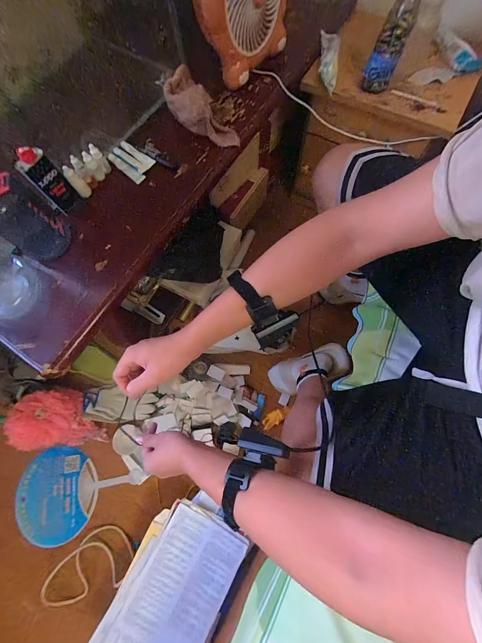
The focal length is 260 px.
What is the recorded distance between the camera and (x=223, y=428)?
84.9 cm

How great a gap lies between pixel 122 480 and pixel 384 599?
0.87m

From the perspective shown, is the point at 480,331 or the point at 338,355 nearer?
the point at 480,331

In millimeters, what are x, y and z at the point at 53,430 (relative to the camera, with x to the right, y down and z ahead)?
(-508, 292, 717)

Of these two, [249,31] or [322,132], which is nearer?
[249,31]

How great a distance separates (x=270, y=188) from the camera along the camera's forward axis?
0.91 metres

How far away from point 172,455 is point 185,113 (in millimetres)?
681

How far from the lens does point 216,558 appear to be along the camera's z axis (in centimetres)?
69.9

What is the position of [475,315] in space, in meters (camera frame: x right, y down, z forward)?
(0.313, -0.010, 0.342)

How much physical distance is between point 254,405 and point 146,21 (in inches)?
40.02

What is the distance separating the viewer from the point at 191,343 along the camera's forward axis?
13.85 inches

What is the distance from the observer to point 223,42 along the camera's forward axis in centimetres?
51.3

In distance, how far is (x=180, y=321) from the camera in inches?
37.54

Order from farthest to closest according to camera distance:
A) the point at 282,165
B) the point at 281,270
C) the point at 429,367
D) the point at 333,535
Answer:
1. the point at 282,165
2. the point at 429,367
3. the point at 281,270
4. the point at 333,535

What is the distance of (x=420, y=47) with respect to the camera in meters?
0.58

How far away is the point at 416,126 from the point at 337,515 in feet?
2.75

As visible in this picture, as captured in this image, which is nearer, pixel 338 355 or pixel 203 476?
pixel 203 476

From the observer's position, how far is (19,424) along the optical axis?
67.6 cm

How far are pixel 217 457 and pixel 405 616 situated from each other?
242 mm

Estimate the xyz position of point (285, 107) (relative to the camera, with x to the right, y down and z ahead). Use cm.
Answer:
(11.5, -55.7, 64.1)

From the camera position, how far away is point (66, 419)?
2.454 feet

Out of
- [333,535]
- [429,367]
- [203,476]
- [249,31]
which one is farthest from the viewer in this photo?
[249,31]

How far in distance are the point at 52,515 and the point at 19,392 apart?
0.40 meters
